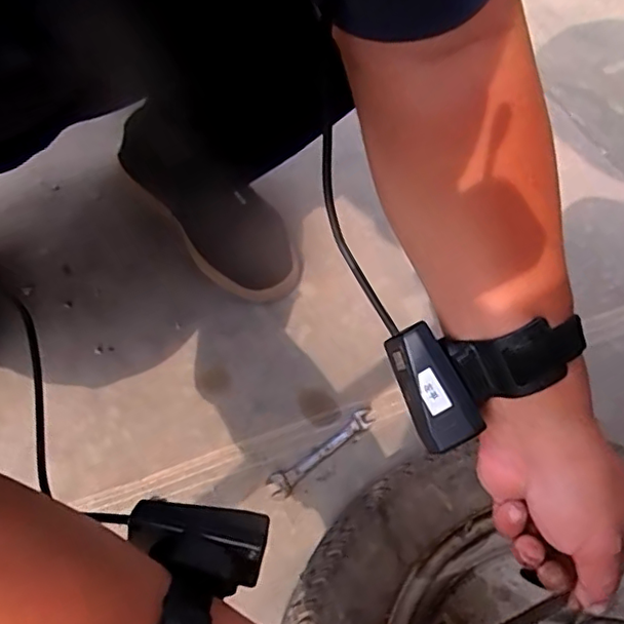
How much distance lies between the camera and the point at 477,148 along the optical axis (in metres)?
0.292

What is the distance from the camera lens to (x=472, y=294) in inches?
12.78

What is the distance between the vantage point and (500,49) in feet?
0.913

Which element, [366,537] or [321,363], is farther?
[321,363]

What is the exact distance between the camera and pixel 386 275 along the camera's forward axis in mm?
642

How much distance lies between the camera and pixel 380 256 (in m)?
0.670

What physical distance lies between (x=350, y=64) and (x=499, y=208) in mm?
107

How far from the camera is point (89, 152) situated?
2.416ft

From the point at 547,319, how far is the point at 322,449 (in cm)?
28.1

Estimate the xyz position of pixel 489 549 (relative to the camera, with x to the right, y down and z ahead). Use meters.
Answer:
(0.138, 0.186, 0.466)

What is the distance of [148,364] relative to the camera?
0.584 meters

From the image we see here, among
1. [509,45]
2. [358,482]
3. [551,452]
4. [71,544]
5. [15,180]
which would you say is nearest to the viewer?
[71,544]

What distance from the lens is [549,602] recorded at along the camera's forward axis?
386mm

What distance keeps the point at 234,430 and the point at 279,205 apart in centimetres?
27.9

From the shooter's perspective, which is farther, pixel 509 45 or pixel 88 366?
pixel 88 366

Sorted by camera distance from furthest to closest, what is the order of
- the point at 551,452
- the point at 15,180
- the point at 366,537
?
the point at 15,180 → the point at 366,537 → the point at 551,452

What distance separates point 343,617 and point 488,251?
257 mm

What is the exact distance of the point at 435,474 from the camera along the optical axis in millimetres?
465

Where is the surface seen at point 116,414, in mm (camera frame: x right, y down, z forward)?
(-178, 93, 544)

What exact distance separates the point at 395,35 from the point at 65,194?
55.0 cm

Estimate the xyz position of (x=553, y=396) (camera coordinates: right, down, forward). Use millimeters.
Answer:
(132, 46, 326)

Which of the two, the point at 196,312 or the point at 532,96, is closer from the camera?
the point at 532,96

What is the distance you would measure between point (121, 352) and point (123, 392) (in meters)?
0.047
